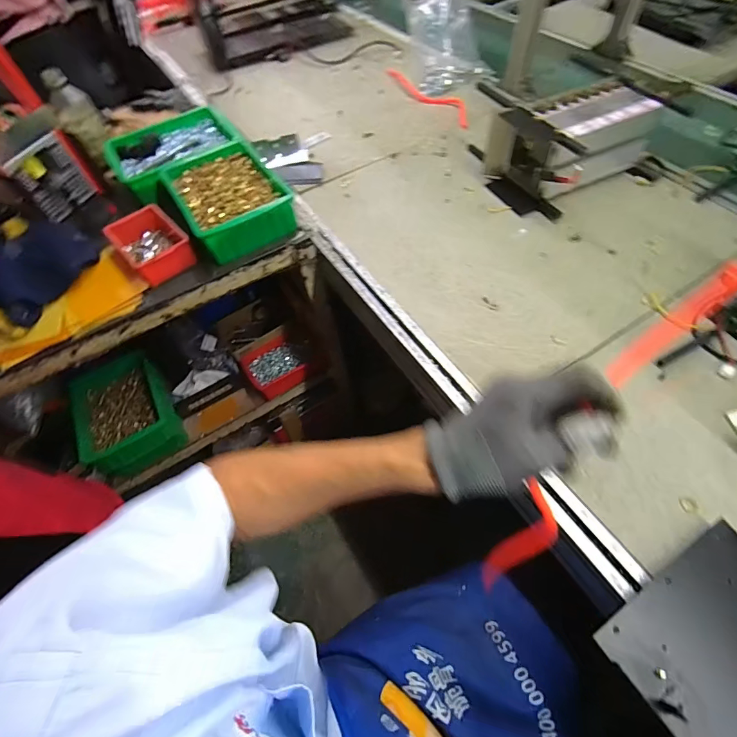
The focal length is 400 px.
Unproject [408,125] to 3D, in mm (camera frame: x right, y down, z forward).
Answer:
(95, -575, 936)

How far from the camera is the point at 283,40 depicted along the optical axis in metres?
1.236

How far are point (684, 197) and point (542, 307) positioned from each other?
1.316 ft

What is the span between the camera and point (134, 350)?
975mm

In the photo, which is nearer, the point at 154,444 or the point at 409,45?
the point at 154,444

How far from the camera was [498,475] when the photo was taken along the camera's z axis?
0.891ft

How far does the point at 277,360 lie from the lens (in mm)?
1038

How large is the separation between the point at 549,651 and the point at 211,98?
1398mm

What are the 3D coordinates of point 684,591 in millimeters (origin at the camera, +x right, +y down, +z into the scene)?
(312, 221, 391)

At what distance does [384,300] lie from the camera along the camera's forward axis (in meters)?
0.644

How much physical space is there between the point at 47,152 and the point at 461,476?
0.854m

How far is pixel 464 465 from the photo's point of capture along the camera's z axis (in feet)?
0.914

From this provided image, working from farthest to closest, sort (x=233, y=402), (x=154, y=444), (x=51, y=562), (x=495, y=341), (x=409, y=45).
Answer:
(x=409, y=45)
(x=233, y=402)
(x=154, y=444)
(x=495, y=341)
(x=51, y=562)

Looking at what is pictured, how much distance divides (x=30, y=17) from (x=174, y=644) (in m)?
1.639

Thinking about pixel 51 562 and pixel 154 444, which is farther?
pixel 154 444

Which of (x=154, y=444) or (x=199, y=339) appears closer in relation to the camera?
(x=154, y=444)

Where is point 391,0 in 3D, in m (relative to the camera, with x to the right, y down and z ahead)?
(0.080, -1.256, 1.354)

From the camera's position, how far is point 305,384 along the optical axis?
1032mm

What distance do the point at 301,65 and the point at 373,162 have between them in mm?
563

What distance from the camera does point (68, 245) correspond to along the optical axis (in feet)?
2.222

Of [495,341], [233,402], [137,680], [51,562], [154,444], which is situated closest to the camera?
[137,680]

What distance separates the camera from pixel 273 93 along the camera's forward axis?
1.056 metres

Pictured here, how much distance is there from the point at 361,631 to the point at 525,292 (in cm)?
53.6
